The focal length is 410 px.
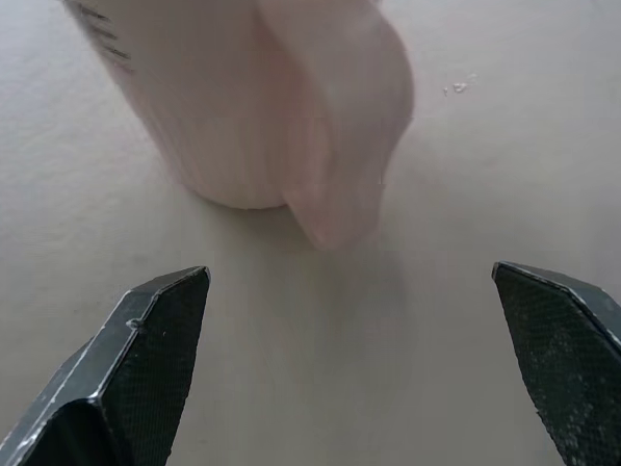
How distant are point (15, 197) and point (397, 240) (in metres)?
0.13

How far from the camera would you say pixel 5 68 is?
16.4 cm

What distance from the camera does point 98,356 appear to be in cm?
6.0

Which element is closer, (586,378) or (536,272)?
(586,378)

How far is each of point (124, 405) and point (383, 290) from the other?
0.09m

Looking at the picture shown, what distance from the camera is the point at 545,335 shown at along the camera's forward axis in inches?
3.09

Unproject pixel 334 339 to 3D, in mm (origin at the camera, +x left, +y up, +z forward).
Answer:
(-7, -32, 123)

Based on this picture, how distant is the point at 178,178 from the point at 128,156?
0.03 meters

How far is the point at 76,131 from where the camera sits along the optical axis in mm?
154

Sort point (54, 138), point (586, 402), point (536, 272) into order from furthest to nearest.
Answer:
point (54, 138), point (536, 272), point (586, 402)

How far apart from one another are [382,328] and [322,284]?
0.02 metres

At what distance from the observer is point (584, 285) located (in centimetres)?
7.5

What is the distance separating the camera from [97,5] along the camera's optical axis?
72 mm

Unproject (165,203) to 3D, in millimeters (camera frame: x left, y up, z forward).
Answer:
(51, 10, 143)

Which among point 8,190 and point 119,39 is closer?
point 119,39

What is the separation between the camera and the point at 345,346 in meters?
0.12

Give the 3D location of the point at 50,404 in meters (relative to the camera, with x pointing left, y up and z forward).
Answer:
(0.035, -0.023, 0.054)

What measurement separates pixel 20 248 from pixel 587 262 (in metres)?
0.19

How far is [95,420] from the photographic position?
0.184 feet

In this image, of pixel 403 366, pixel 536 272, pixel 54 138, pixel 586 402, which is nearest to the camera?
pixel 586 402

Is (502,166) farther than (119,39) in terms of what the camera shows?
Yes

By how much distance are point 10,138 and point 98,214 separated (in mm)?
49

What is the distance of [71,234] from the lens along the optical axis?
5.41 inches
